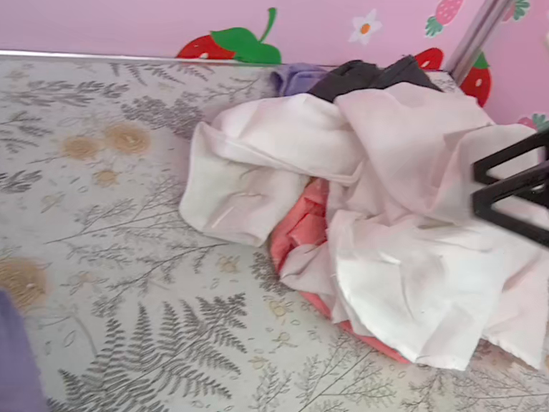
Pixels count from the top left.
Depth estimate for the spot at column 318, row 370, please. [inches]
16.9 in

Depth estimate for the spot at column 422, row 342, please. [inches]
16.1 in

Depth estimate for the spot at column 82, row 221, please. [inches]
18.2 in

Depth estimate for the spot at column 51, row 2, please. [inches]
21.1 in

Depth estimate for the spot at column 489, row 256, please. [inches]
15.1 in

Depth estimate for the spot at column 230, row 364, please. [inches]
16.3 in

